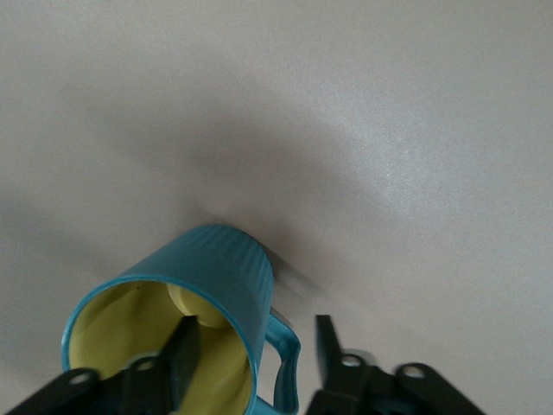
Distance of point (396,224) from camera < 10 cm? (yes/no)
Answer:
No.
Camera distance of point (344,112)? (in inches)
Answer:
8 in.
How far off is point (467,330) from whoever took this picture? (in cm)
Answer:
22 cm.
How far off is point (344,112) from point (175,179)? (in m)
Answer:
0.11 m.
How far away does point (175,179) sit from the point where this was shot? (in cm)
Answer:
21 cm.
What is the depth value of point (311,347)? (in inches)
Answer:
9 in.
